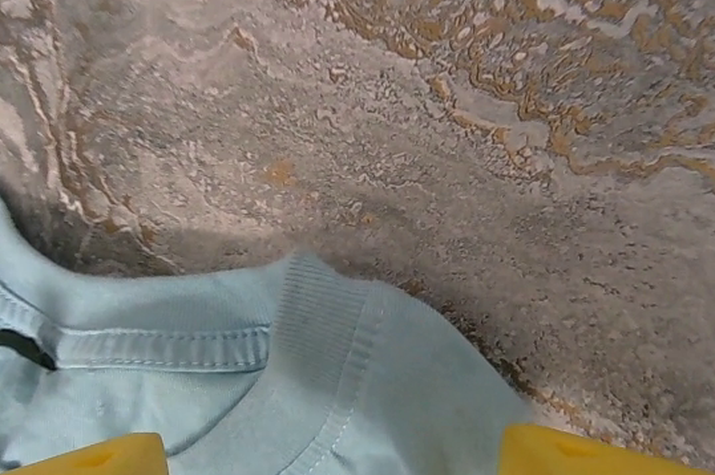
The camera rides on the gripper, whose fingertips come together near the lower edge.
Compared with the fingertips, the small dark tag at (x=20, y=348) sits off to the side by 9.2 centimeters to the left.
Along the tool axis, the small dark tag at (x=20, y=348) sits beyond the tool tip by 5.8 centimeters.
